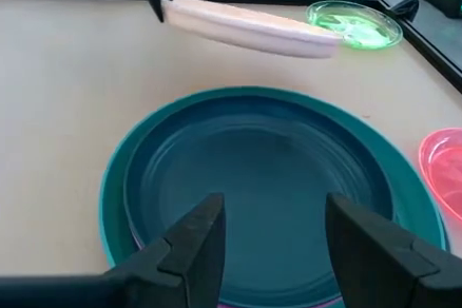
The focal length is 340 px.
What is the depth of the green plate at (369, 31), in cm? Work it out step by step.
Physical size ≈ 15.4 cm
Edge pixels: (315, 4), (395, 44)
Apparent size = √((395 - 315)² + (44 - 4)²) = 89 px
Distance = focal length × physical size / apparent size = 340 × 15.4 / 89 = 58.8 cm
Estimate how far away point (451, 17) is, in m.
3.174
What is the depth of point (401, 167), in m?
0.306
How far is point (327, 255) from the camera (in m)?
0.254
